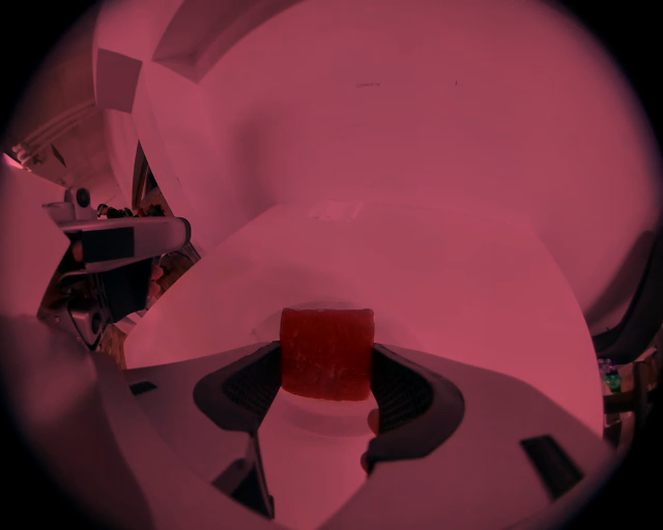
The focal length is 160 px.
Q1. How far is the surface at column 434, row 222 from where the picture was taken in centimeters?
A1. The image puts the surface at column 434, row 222 at a depth of 29.0 cm.

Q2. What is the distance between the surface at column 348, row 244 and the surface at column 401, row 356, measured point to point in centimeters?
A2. The surface at column 401, row 356 lies at a distance from the surface at column 348, row 244 of about 22.0 cm.

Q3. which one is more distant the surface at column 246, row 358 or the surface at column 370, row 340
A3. Depth comparison of the surface at column 246, row 358 and the surface at column 370, row 340: the farther is the surface at column 370, row 340.

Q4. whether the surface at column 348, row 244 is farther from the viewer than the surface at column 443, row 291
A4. Yes.

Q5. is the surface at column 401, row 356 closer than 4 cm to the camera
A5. No.

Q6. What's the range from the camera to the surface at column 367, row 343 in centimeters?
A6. The camera is separated from the surface at column 367, row 343 by 9.8 cm.

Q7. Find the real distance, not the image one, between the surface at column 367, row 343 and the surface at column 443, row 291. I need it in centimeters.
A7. Taking depth into account, the surface at column 367, row 343 and the surface at column 443, row 291 are 15.1 cm apart.

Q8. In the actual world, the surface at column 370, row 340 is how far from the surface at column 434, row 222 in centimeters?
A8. In the real scene, the surface at column 370, row 340 and the surface at column 434, row 222 are separated by 30.4 cm, point to point.

